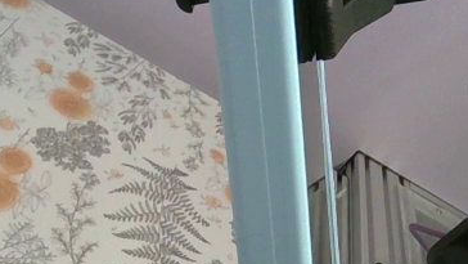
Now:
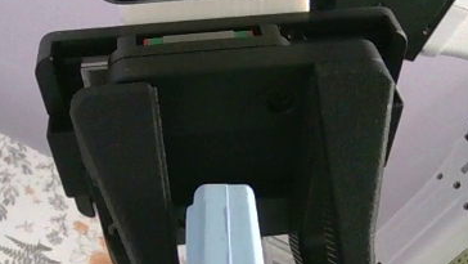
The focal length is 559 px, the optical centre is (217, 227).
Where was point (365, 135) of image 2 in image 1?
moved
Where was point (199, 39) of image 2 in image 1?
out of view
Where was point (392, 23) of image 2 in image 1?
moved
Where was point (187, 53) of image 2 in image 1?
moved
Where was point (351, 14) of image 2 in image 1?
moved
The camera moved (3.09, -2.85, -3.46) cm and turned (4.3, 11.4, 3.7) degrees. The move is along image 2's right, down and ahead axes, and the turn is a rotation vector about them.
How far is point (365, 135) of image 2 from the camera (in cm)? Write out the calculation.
Same point in image 1: it moved, so can't triangulate
Estimated depth ~ 13.0 cm
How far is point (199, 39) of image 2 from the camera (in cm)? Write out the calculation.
Same point in image 1: out of view, so can't triangulate
Estimated depth ~ 14.9 cm
